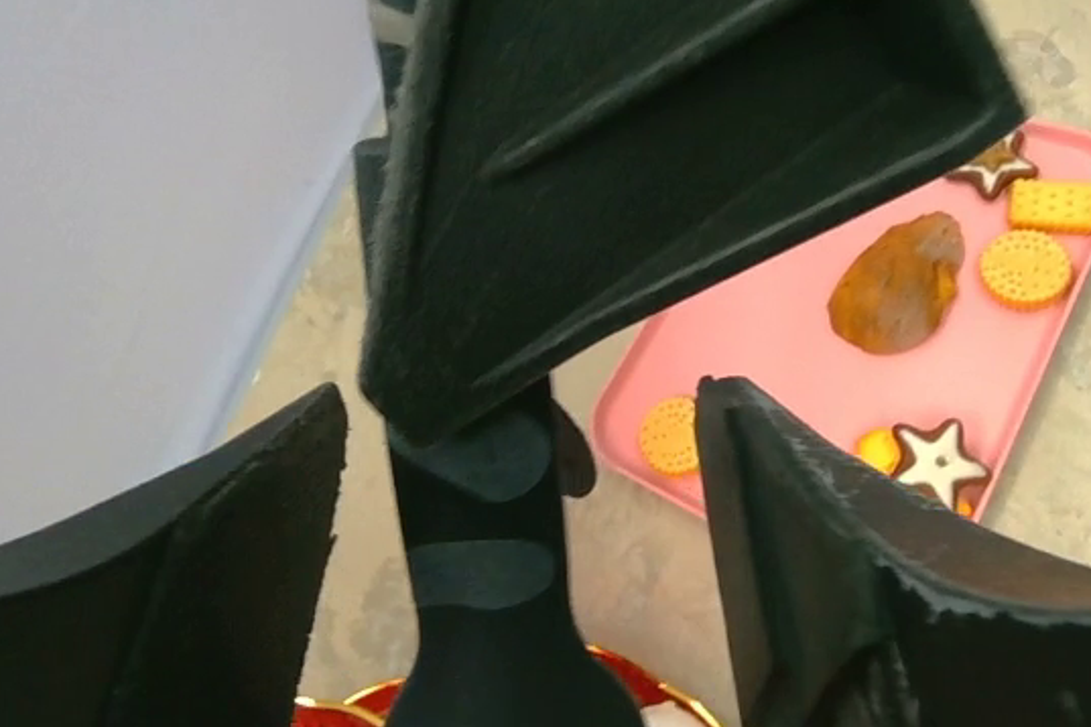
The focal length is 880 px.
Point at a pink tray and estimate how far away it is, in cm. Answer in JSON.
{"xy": [744, 329], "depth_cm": 54.2}
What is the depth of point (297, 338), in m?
0.677
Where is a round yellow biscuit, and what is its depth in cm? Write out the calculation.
Location: (1027, 262)
Endpoints: (995, 239), (1055, 299)
Size in pixels = sqrt((1055 - 995)^2 + (299 - 239)^2) = 85 px
Actual size: about 4.6 cm
Depth = focal length * actual size / size in pixels = 880 * 4.6 / 85 = 47.6 cm
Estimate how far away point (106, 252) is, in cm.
60.3
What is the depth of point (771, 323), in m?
0.538
